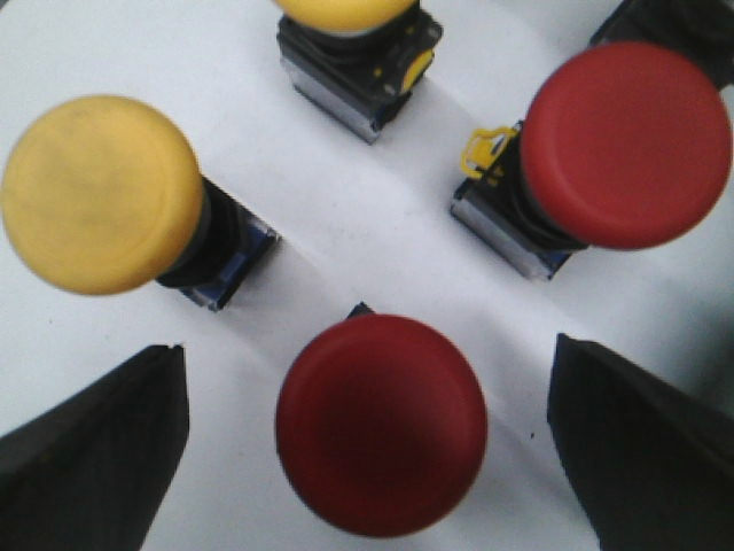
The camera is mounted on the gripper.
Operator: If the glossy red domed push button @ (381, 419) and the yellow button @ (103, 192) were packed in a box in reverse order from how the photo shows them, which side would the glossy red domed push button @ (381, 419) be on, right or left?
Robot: left
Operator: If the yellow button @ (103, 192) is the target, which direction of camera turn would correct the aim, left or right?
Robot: left
